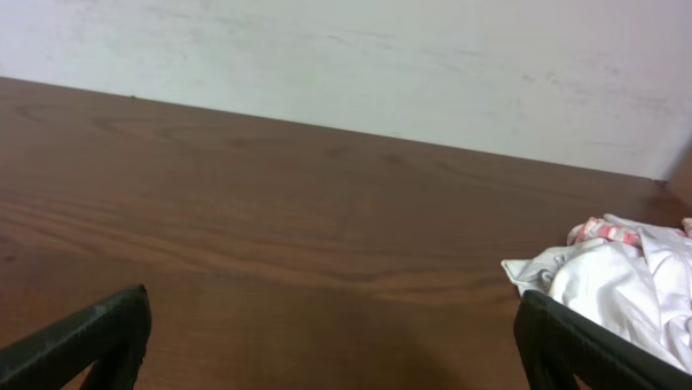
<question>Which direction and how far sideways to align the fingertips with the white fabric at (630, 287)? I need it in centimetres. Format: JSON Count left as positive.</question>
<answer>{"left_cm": -24.9}</answer>
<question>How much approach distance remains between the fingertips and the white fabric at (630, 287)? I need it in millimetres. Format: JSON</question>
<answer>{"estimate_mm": 175}</answer>
